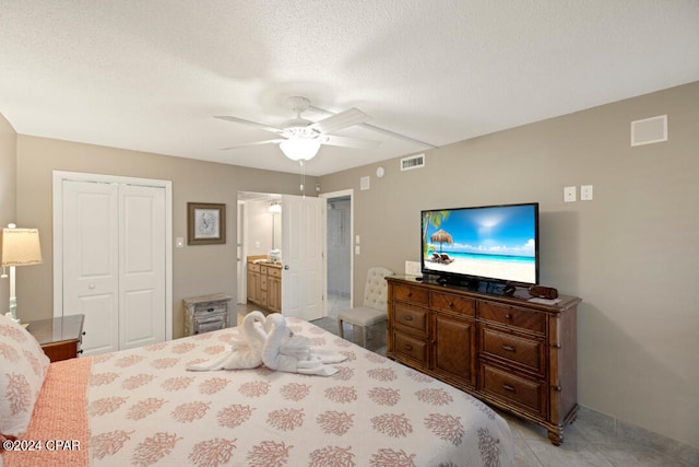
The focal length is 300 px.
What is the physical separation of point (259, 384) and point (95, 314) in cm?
296

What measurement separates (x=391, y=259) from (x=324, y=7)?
10.1ft

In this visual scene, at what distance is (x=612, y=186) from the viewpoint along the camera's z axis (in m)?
2.27

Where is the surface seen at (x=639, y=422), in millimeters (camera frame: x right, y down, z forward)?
(2094, 1364, 2156)

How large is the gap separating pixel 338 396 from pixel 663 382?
7.57ft

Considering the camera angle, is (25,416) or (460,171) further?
(460,171)

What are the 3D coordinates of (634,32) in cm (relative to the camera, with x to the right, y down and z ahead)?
(140, -99, 147)

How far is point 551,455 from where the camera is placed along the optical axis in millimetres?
1986

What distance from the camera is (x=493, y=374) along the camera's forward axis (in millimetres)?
2416

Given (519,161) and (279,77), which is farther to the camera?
(519,161)

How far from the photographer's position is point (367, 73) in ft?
6.05

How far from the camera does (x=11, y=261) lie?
2.25m

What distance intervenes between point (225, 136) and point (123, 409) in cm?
245

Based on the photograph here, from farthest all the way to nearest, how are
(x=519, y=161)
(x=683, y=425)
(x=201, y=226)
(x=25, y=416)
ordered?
(x=201, y=226)
(x=519, y=161)
(x=683, y=425)
(x=25, y=416)

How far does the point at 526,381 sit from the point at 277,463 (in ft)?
6.50

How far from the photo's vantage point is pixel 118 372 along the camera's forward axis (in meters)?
1.74

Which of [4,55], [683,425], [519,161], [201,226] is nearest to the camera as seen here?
[4,55]

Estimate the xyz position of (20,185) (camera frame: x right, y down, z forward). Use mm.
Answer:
(-3278, -478, 2973)

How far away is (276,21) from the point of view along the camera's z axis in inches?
54.6

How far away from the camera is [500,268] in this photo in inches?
101

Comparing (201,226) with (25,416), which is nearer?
(25,416)

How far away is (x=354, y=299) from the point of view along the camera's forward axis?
15.1ft

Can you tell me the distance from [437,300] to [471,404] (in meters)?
1.39
